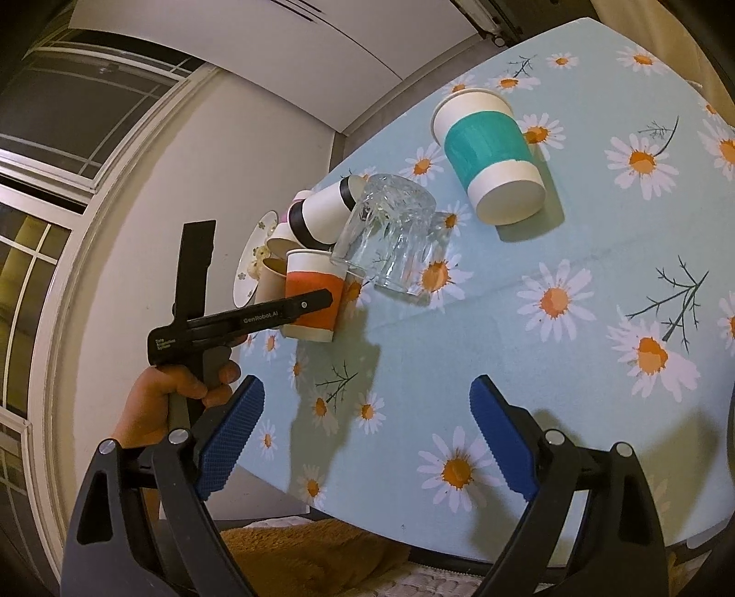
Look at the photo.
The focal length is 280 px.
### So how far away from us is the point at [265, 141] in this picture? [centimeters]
About 109 cm.

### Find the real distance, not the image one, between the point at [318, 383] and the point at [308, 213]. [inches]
About 8 in.

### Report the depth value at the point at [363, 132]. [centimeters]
About 138 cm.

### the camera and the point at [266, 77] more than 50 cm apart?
Yes.

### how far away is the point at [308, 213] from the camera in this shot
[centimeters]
About 31 cm.

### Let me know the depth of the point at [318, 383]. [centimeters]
About 31 cm.

